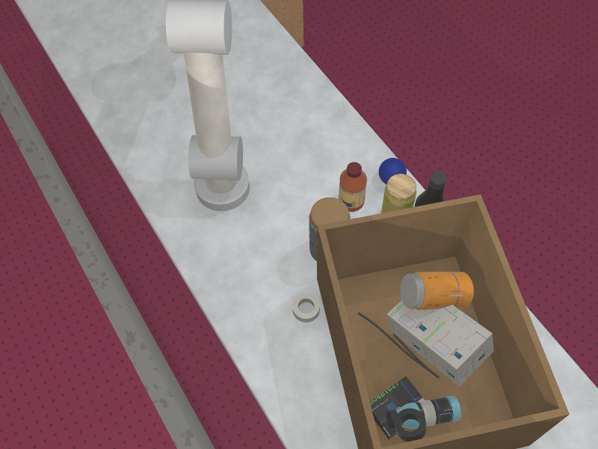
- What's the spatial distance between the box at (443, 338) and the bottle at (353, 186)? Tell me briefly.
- Estimated: 0.38 m.
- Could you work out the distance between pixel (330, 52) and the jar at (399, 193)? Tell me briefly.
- Around 1.44 m, point to point.
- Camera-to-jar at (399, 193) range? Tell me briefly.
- Maybe 1.34 m.
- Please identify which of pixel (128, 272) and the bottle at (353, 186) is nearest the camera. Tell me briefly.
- The bottle at (353, 186) is the nearer one.
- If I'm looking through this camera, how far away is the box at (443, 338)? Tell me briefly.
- Looks like 1.15 m.
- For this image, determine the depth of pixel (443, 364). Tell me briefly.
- About 1.14 m.
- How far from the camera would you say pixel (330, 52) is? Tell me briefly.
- Looks like 2.64 m.
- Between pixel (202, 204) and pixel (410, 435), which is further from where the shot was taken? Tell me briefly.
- Looks like pixel (202, 204).
